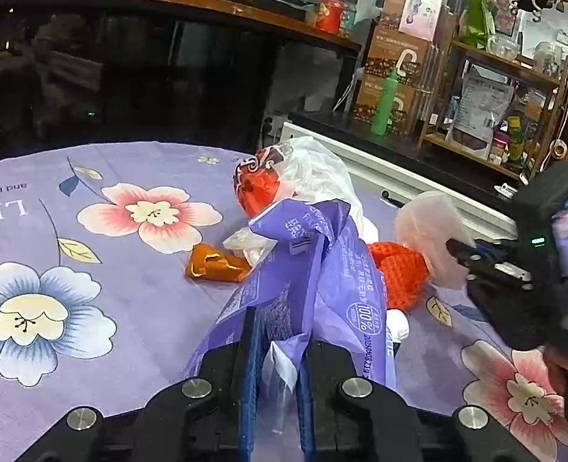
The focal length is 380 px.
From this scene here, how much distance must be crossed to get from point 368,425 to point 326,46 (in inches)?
51.32

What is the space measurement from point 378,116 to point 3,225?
3.175ft

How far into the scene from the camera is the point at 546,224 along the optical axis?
0.614 ft

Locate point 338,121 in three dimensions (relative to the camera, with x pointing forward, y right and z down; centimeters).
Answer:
(106.7, 16.1, -32.2)

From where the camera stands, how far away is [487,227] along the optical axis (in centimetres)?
79.5

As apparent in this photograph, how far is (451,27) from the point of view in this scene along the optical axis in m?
0.845

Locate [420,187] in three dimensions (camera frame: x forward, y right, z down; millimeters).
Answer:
(864, 332, -105)

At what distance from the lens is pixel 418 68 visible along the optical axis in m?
1.025

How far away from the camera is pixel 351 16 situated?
1103mm

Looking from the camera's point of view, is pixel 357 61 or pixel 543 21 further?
pixel 357 61

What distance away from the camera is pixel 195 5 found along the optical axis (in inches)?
24.54

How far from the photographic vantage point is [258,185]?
1.089 feet

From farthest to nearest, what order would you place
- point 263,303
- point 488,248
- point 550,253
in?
point 488,248, point 550,253, point 263,303

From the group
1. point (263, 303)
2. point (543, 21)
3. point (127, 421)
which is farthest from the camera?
point (543, 21)

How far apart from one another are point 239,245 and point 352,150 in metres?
0.659

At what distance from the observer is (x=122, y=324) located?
268mm

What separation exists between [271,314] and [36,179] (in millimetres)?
455

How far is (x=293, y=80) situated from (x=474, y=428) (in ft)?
5.118

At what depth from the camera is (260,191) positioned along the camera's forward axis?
0.331m

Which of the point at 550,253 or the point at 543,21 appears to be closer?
the point at 550,253

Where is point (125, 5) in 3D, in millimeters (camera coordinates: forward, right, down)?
(548, -288, -410)

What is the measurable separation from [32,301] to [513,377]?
0.448m

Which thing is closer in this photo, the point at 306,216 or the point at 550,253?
the point at 306,216
